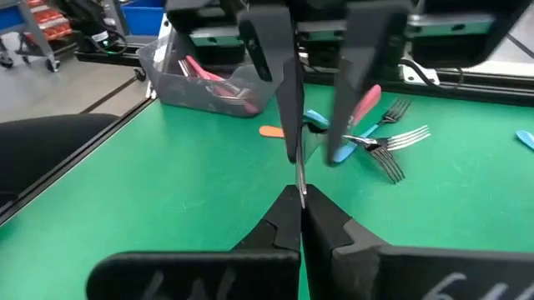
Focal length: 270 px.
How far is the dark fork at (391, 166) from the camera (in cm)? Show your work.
Real size ~ 5.0 cm
Opposite edges: (373, 145), (401, 179)
Size in the image = sqrt((401 - 373)**2 + (179 - 145)**2) = 44 px
Distance = focal length * real size / size in the image = 270 * 5.0 / 44 = 30.7 cm
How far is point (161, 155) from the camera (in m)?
0.339
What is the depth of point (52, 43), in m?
2.286
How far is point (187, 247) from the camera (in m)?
0.240
